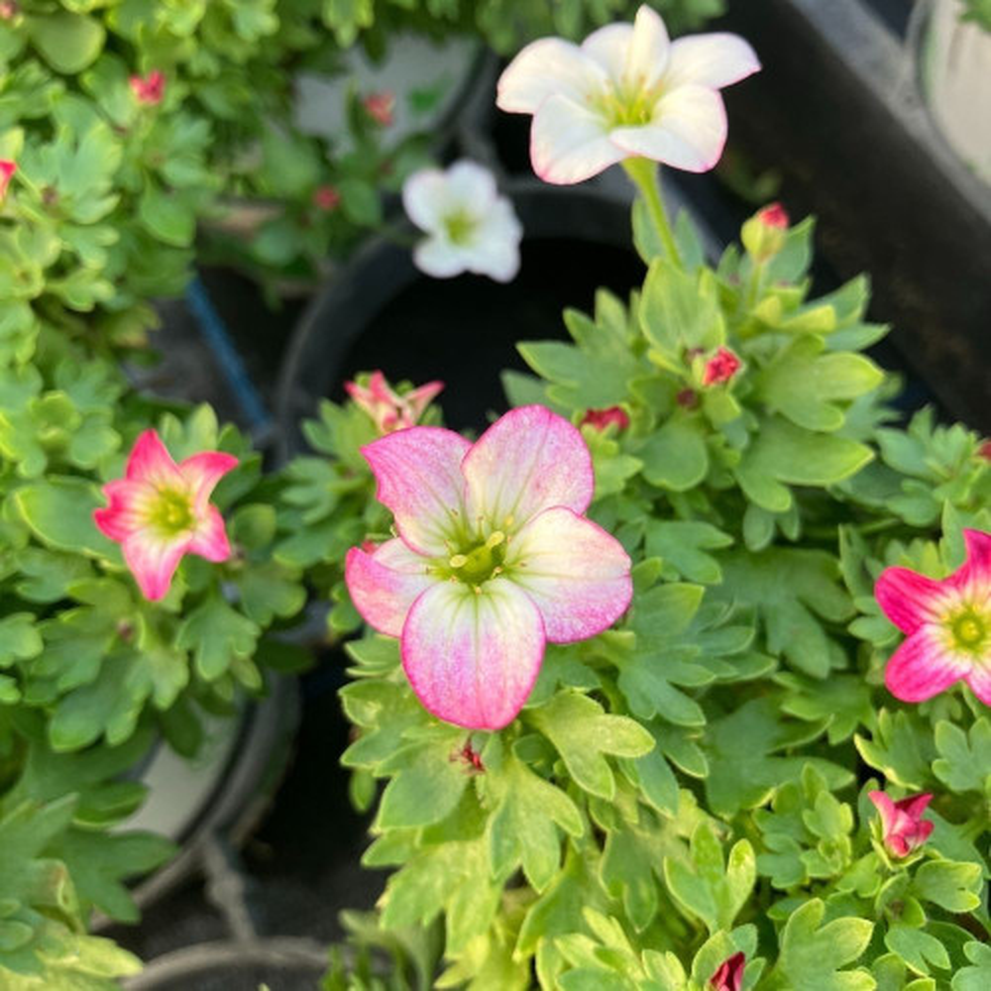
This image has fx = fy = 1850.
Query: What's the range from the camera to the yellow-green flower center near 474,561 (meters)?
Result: 0.142 meters
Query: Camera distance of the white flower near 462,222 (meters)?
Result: 0.228 meters
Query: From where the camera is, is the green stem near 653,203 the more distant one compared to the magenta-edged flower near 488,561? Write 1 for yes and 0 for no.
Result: 1
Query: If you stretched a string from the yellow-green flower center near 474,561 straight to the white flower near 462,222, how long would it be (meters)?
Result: 0.094 meters
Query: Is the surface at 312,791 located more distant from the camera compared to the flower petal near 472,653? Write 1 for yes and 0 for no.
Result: 1
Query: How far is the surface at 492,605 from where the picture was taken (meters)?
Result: 0.137 meters
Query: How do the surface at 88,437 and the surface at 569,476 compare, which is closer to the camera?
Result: The surface at 569,476
